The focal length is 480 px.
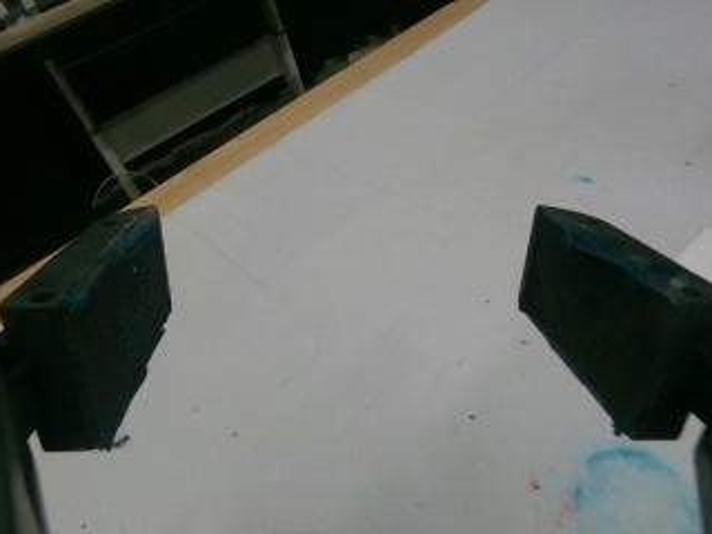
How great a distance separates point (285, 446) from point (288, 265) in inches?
5.19

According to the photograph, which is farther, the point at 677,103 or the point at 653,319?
the point at 677,103

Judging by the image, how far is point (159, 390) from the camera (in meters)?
0.276

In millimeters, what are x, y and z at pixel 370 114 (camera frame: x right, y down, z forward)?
(13, -145, 460)

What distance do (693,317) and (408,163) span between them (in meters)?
0.326

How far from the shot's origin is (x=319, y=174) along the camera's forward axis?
1.326ft

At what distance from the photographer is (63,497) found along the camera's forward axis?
23.9 cm

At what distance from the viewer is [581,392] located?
8.79 inches

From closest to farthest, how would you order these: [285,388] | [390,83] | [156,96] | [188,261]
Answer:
[285,388] → [188,261] → [390,83] → [156,96]

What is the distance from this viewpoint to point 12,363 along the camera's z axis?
2.60 inches

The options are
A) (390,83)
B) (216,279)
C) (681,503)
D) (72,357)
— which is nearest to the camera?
(72,357)

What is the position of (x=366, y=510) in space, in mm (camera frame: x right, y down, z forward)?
(4, 104, 205)

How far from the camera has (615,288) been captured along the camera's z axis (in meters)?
0.084

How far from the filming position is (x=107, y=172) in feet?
5.189

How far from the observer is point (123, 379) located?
82mm

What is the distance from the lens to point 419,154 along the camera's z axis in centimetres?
39.0

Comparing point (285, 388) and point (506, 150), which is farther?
point (506, 150)

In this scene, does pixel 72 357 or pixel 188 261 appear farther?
pixel 188 261

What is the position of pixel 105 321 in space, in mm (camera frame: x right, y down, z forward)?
(-41, 9, 76)

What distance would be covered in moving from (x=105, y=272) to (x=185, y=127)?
5.798ft

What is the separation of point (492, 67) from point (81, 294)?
0.477 m

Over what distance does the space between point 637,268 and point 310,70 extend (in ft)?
6.398

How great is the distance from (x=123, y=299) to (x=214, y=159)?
1.476 feet
